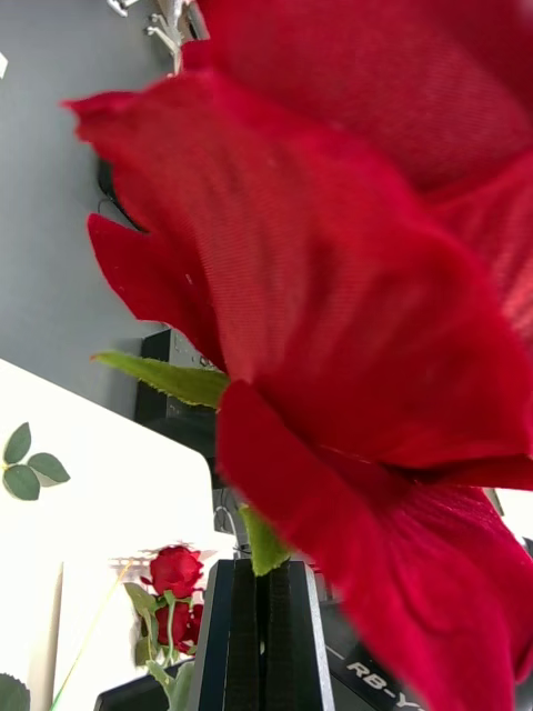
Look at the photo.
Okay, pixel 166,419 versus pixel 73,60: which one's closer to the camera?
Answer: pixel 166,419
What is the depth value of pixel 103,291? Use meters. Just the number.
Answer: 2.14
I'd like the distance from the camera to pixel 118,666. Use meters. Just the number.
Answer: 0.55
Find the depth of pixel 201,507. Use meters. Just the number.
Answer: 0.90
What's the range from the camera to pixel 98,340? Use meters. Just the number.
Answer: 1.98
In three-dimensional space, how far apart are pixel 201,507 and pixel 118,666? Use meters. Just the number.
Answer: 0.36
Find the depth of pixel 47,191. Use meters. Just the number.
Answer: 1.93
